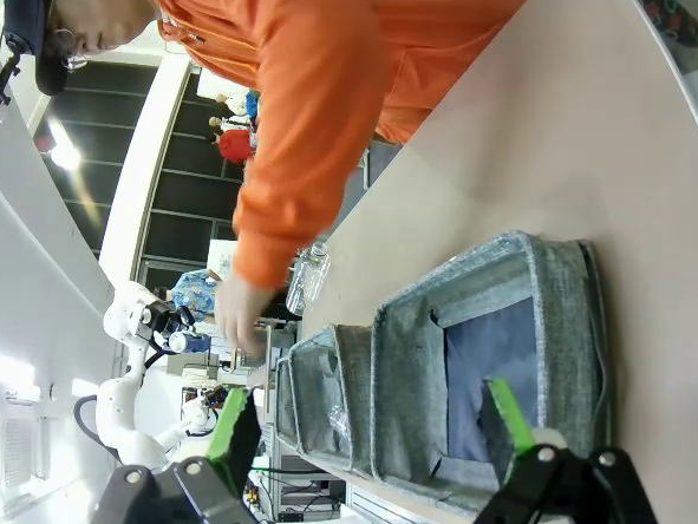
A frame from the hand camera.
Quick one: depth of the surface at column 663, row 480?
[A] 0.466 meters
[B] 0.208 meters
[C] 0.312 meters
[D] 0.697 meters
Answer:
[B] 0.208 meters
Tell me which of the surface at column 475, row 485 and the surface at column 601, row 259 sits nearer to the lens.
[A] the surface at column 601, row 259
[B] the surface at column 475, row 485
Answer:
[A] the surface at column 601, row 259
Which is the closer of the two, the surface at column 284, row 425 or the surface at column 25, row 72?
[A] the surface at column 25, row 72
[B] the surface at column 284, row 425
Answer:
[B] the surface at column 284, row 425
